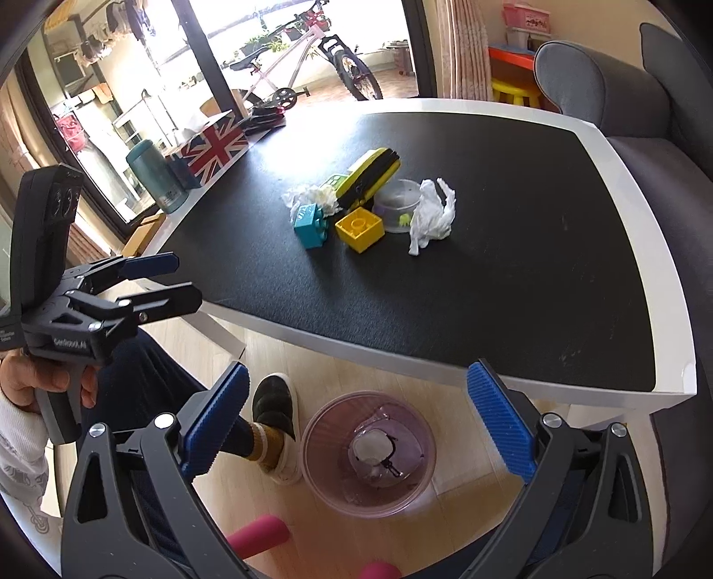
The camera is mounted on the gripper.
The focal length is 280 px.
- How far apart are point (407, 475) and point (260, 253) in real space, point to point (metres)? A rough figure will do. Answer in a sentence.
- The distance is about 0.52 m.
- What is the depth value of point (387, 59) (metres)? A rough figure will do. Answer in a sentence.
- Its depth is about 2.04 m.
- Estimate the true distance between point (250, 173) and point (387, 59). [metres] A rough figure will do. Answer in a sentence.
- It's about 2.72 m.
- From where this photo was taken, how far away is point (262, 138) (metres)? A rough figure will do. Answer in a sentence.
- The camera is 0.53 m from point (262, 138).
